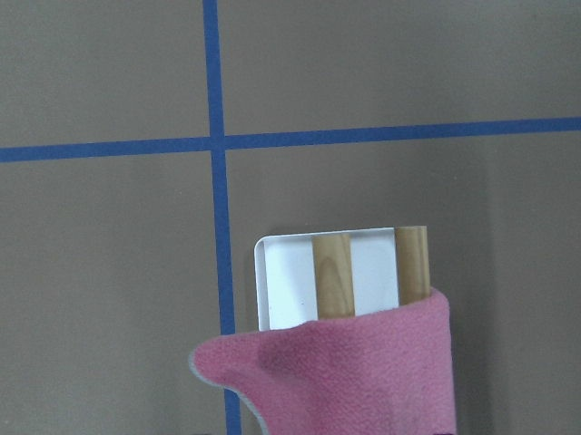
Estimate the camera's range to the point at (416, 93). 0.303m.
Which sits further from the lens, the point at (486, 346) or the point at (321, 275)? The point at (486, 346).
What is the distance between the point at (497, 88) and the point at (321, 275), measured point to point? 0.230m.
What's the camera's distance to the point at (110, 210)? 0.292m.
